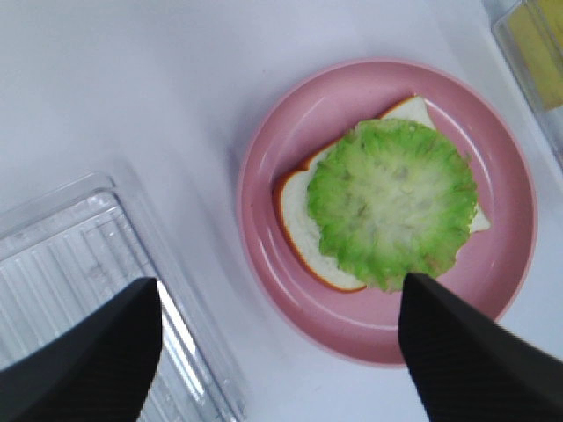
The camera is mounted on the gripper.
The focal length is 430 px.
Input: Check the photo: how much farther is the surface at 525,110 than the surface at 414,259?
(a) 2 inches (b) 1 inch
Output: a
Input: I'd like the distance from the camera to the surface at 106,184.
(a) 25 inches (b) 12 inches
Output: b
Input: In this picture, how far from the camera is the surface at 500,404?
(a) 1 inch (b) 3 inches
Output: b
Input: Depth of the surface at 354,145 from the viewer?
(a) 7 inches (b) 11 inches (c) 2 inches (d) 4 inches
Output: b
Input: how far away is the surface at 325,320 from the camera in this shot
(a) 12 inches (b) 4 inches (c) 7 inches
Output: a
